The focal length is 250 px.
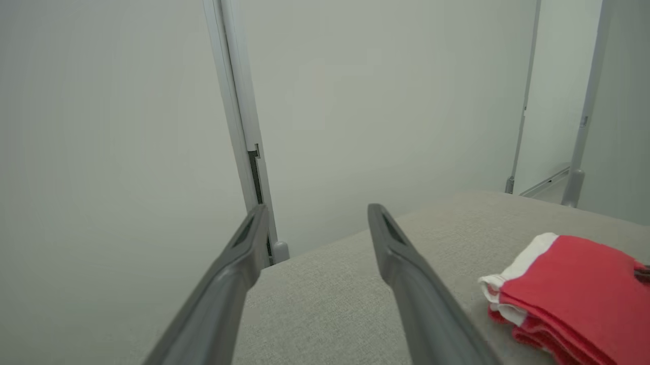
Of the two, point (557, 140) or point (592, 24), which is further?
point (557, 140)

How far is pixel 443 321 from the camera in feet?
0.194

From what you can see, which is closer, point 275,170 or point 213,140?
point 213,140

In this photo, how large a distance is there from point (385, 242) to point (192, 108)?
1.775 ft

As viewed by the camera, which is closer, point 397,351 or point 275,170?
point 397,351

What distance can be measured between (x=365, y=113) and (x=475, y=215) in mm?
380

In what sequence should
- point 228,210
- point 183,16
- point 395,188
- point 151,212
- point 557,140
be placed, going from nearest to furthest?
point 183,16, point 151,212, point 228,210, point 395,188, point 557,140

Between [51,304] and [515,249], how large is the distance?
840 mm

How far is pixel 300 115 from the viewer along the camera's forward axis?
0.593 metres

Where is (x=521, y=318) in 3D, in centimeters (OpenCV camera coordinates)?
(15.5, 9.8, 19.0)

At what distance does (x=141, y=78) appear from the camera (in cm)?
44.7

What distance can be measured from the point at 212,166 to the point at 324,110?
296mm

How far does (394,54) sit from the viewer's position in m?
0.658

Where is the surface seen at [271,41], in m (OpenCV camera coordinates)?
(-0.113, -0.326, 0.517)

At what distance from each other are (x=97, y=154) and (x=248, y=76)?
1.059ft

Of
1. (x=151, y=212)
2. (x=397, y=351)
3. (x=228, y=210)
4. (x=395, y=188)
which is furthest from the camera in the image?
(x=395, y=188)

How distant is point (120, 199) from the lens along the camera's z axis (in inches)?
19.03

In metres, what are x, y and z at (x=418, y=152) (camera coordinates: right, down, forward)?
(0.303, -0.139, 0.803)

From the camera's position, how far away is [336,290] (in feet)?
0.963

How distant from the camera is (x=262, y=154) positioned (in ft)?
1.904

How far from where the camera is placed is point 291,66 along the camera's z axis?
0.551 meters

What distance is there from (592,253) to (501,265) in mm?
90

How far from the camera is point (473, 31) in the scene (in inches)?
29.50
